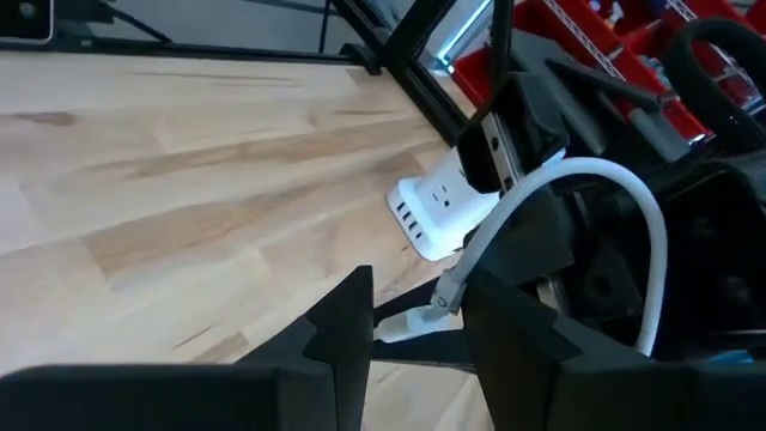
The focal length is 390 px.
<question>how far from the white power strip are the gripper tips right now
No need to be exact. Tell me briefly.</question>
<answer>Roughly 10 inches.</answer>
